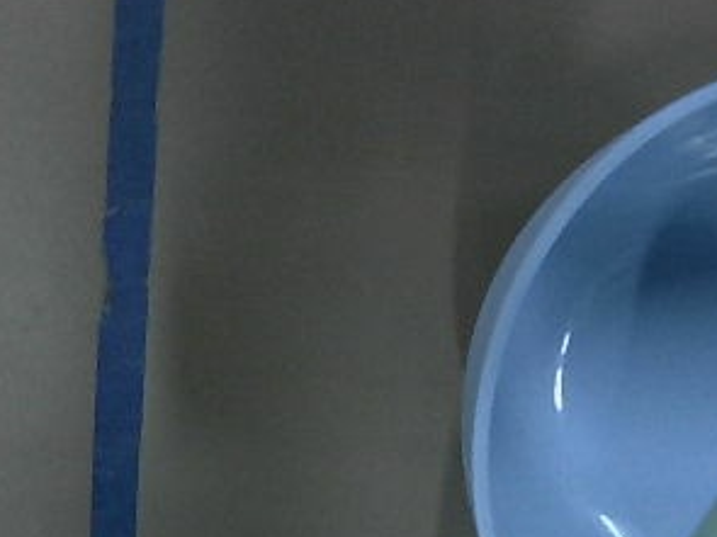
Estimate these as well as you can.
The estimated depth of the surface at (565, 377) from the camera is 28.7 cm.
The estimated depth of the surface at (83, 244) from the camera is 27.4 cm.
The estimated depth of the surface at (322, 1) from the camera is 27.6 cm.
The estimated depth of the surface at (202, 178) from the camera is 27.6 cm.
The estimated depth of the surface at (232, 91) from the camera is 27.5 cm.
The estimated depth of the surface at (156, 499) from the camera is 28.5 cm.
